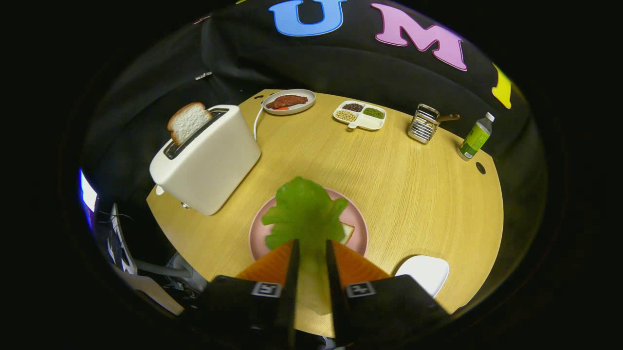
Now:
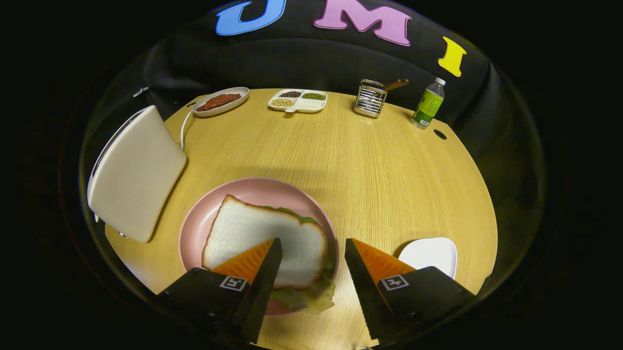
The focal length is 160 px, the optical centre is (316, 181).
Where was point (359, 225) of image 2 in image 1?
[384, 234]
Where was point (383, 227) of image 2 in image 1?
[400, 239]
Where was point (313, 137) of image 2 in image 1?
[368, 155]
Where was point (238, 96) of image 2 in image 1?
[306, 99]
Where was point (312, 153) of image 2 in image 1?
[365, 169]
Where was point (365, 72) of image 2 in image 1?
[423, 92]
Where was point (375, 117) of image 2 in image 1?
[425, 144]
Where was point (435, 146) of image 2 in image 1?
[471, 179]
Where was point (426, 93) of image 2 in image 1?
[475, 126]
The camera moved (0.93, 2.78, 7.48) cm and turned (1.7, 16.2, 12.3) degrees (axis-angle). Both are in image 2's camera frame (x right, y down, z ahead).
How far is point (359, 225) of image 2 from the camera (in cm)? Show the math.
Same point in image 1: (384, 234)
Lens distortion: too large to triangulate
Estimated depth ≈ 21.0 cm
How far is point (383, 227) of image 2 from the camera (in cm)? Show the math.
Same point in image 1: (400, 239)
Lens distortion: too large to triangulate
Estimated depth ≈ 20.8 cm
